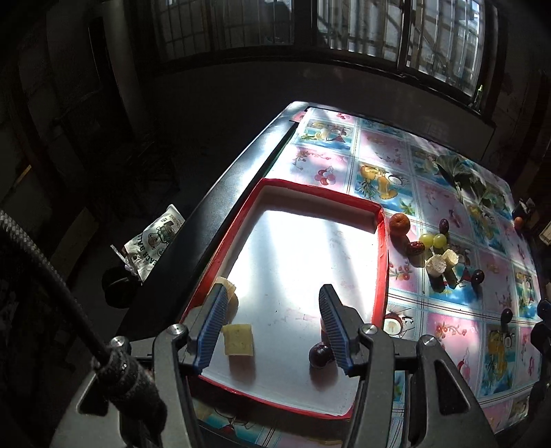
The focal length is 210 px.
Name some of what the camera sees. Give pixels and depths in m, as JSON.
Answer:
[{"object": "printed bag", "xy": [151, 241], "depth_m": 0.498}, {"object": "dark plum", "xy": [318, 355], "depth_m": 0.185}, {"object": "red-rimmed white tray", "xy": [382, 248], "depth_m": 0.263}]

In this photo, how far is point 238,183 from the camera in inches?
14.68

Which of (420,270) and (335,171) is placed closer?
(420,270)

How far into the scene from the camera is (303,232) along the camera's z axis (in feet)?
1.005

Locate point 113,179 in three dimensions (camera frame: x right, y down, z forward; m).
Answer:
(-1.066, -0.357, 1.091)

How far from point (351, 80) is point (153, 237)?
50.14 inches

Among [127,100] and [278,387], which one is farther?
[127,100]

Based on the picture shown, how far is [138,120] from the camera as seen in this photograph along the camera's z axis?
1.283 m

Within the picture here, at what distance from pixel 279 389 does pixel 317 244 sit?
19.6 cm

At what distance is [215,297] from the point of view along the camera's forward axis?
0.106m

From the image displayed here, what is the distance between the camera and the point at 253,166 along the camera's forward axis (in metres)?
0.401

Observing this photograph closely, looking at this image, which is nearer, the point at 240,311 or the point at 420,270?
the point at 240,311

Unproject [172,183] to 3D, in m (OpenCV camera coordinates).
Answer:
(-0.810, -0.399, 1.539)

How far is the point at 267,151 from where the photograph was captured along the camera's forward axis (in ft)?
1.423

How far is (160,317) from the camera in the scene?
0.756 ft

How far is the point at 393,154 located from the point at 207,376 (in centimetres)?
57.2

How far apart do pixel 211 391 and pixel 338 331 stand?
0.631 feet

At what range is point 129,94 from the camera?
1088 mm
